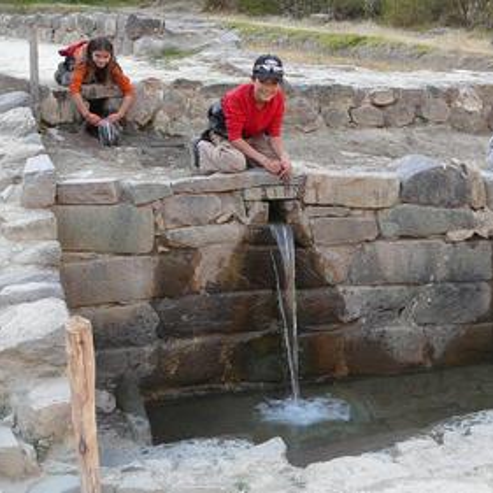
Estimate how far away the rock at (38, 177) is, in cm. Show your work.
Edge pixels: (40, 154), (38, 208)
Actual span ≈ 35.8 cm
Span in pixels = sqrt((40 - 38)^2 + (208 - 154)^2) = 54 px
Focal length ≈ 910 px
Distance from the camera = focal length * actual span / span in pixels = 910 * 35.8 / 54 = 603.3 cm
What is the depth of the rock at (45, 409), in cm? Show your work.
Edge pixels: (42, 380), (42, 440)
Actual span ≈ 26.0 cm
Span in pixels = 440 - 380 = 60 px
Distance from the camera = focal length * actual span / span in pixels = 910 * 26.0 / 60 = 394.3 cm
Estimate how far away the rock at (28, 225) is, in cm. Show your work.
Edge pixels: (0, 227), (57, 227)
Actual span ≈ 35.8 cm
Span in pixels = 57 - 0 = 57 px
Distance from the camera = focal length * actual span / span in pixels = 910 * 35.8 / 57 = 571.5 cm
